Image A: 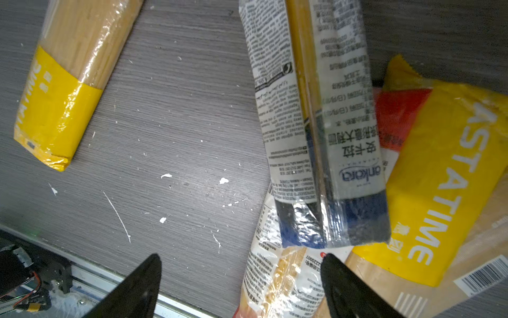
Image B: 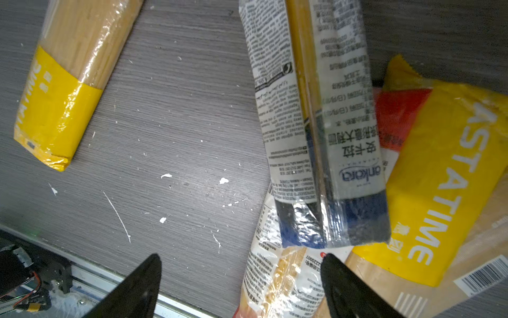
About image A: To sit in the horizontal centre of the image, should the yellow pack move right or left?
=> Left.
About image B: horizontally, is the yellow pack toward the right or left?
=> Right.
